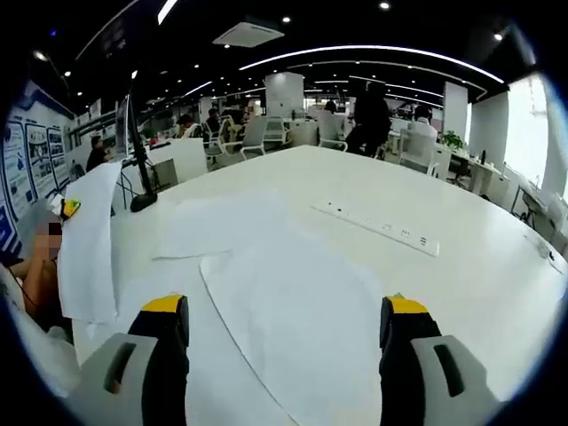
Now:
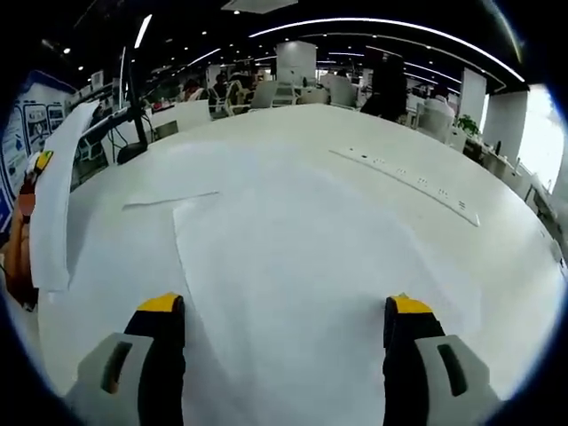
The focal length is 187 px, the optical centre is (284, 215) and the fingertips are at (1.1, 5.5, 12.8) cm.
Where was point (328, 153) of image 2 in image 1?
[311, 209]
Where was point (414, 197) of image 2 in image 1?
[379, 243]
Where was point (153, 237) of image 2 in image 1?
[188, 286]
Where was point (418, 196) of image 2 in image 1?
[382, 241]
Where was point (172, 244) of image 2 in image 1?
[206, 293]
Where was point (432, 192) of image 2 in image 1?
[395, 234]
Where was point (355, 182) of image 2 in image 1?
[330, 235]
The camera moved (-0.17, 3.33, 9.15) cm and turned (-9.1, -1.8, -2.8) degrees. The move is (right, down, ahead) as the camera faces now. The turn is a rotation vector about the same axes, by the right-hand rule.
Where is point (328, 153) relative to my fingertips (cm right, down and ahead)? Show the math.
Same point in image 1: (311, 209)
Lens distortion: too large to triangulate
Depth ≈ 29.8 cm
Right of the camera ≈ 7.5 cm
Down from the camera ≈ -10.4 cm
Offset = (right, down, depth) − fingertips = (7.5, -10.4, 29.8) − (1.1, 5.5, 12.8) = (6.4, -15.9, 17.0) cm
Between the fingers? no
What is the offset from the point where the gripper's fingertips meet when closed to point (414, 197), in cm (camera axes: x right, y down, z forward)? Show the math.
Same point in image 1: (379, 243)
Lens distortion: too large to triangulate
Depth ≈ 20.8 cm
Right of the camera ≈ 17.7 cm
Down from the camera ≈ -2.4 cm
Offset = (right, down, depth) − fingertips = (17.7, -2.4, 20.8) − (1.1, 5.5, 12.8) = (16.6, -7.9, 8.0) cm
Between the fingers? no
